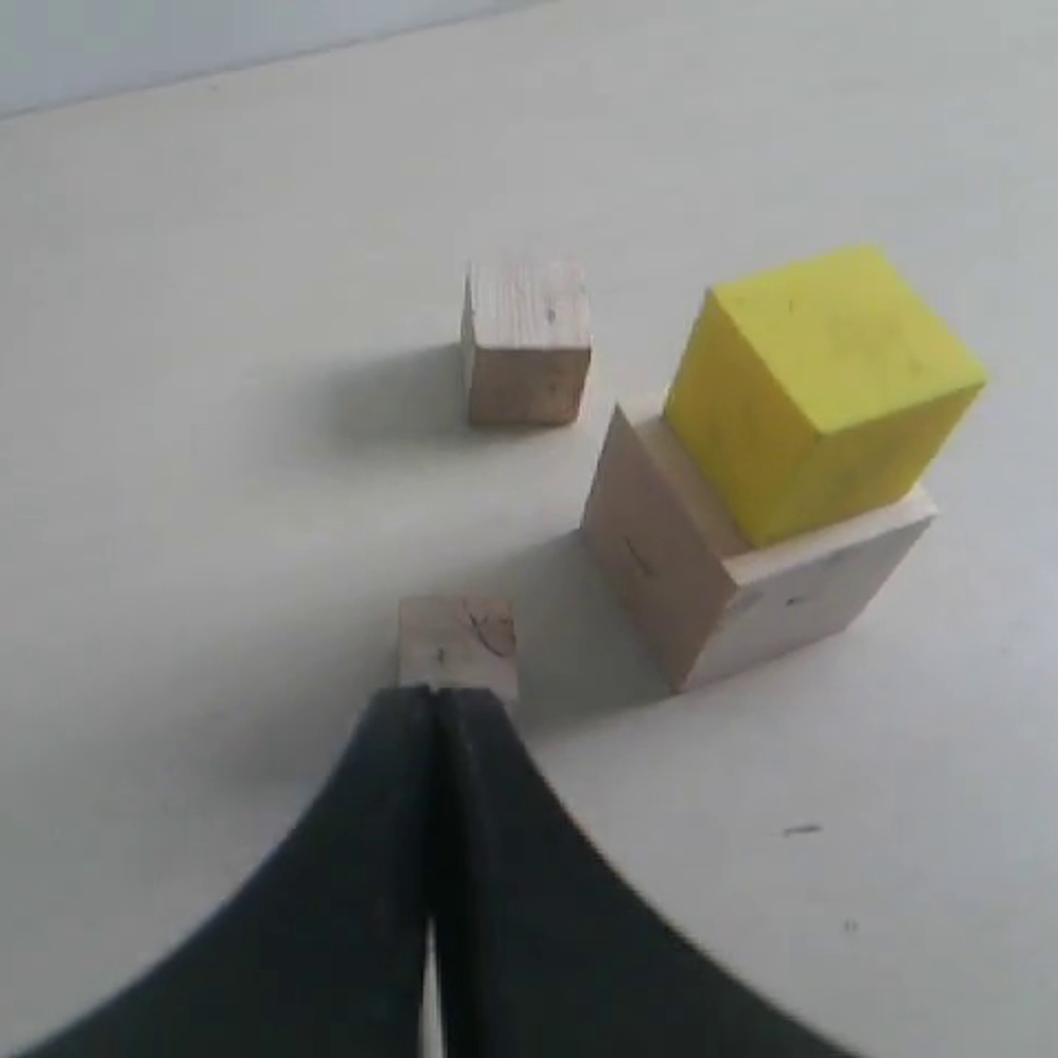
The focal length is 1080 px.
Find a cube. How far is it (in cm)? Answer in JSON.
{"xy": [821, 386], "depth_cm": 30.9}
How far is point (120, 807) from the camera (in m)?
0.370
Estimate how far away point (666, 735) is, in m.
0.395
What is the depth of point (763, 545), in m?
0.347
